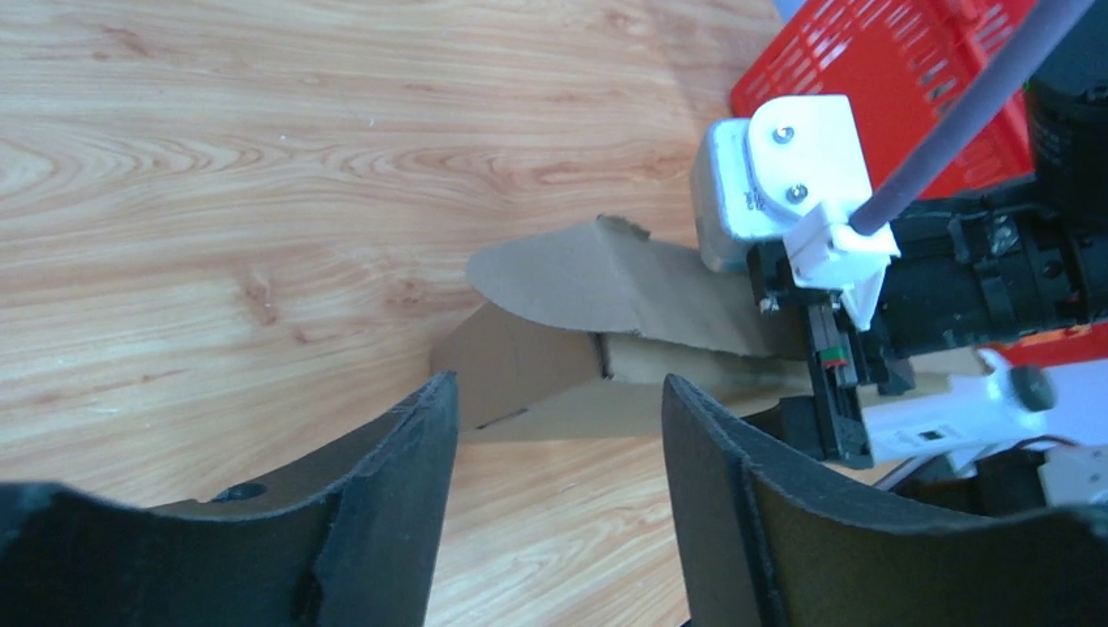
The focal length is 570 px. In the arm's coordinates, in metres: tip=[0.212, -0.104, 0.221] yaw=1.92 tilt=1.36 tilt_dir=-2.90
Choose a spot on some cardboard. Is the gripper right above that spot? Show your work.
Cardboard: at (609, 312)
Spot straight below the gripper: (378, 490)
Error right in the image ~ 0.040 m
Error up in the image ~ 0.045 m
Image right, in the arm's axes = (cos(yaw), sin(yaw)) = (cos(1.92), sin(1.92)) = (-0.342, 0.940)
Image up, in the arm's axes = (-sin(yaw), cos(yaw)) = (-0.940, -0.342)
Move = error right * image right + error up * image up = 0.040 * (-0.342, 0.940) + 0.045 * (-0.940, -0.342) = (-0.056, 0.022) m
Target = tip + move = (0.212, -0.104) + (-0.056, 0.022) = (0.156, -0.082) m
Distance to move = sqrt((-0.056)**2 + 0.022**2) = 0.060 m
Lined up (within 0.02 m)? 0.060 >= 0.02, so no
